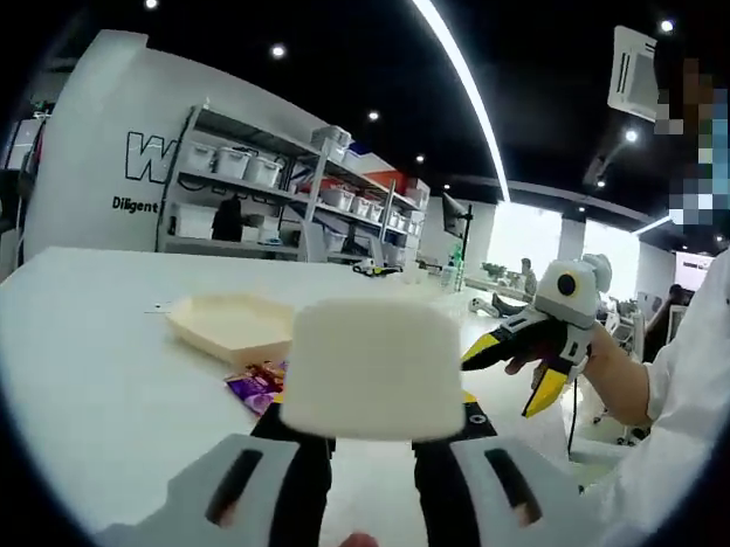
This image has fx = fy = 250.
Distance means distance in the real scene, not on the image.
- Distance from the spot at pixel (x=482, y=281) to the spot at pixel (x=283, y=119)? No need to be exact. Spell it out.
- three hundred forty-three centimetres
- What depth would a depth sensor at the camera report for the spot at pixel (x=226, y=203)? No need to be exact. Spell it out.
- two hundred twelve centimetres
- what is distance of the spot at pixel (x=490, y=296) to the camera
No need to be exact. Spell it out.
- one hundred forty-six centimetres
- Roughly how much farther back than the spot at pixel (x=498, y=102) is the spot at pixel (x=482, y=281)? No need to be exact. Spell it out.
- one hundred four centimetres
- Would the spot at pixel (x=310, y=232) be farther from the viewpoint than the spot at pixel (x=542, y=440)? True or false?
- true
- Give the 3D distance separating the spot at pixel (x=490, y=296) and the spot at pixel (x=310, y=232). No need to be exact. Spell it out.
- one hundred forty centimetres
